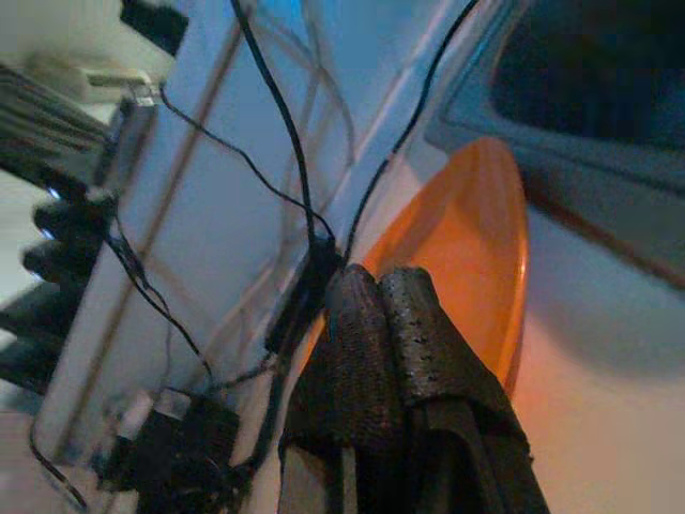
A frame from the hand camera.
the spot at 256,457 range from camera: 38.9 centimetres
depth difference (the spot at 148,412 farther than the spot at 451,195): 25.9 centimetres
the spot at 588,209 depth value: 14.3 centimetres
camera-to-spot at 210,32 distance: 39.1 centimetres
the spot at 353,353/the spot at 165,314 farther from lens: the spot at 165,314
